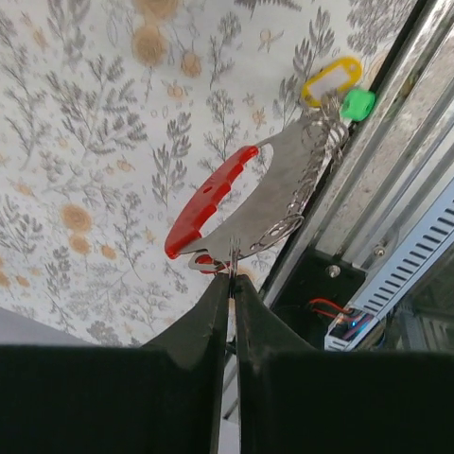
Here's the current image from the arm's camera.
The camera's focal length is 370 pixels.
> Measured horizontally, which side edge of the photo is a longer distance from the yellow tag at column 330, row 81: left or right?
left
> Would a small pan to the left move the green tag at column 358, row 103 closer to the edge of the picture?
yes
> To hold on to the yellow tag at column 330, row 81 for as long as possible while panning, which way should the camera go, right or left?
right
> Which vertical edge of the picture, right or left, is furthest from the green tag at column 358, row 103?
left
